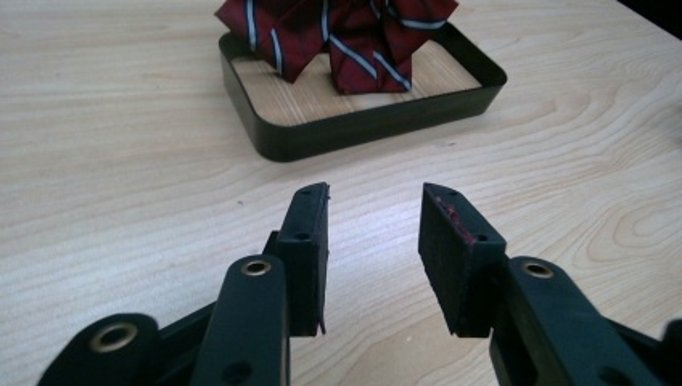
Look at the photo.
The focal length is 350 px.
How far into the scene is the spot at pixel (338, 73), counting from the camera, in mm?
243 millimeters
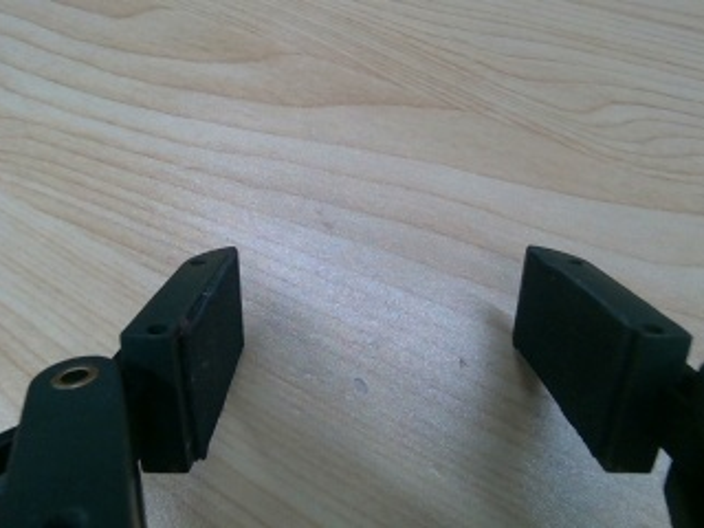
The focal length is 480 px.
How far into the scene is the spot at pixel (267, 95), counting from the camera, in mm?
143 millimeters
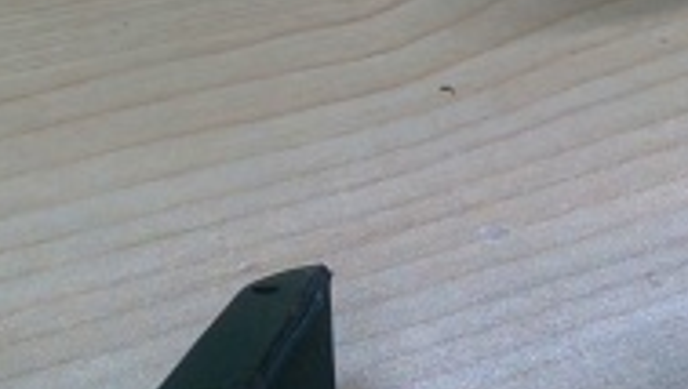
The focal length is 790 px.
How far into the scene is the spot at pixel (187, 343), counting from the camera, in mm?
116 millimeters
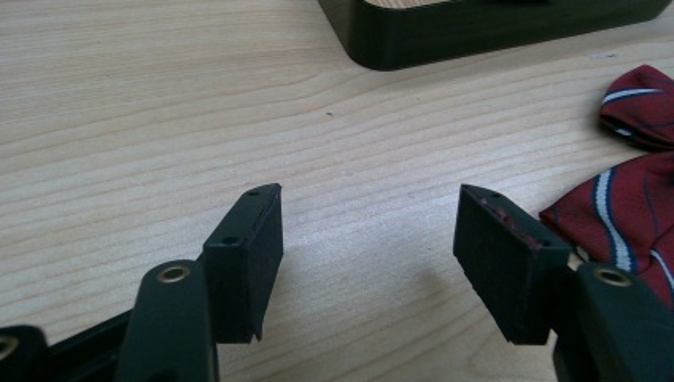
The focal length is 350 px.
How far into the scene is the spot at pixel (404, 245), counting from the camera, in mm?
118 millimeters
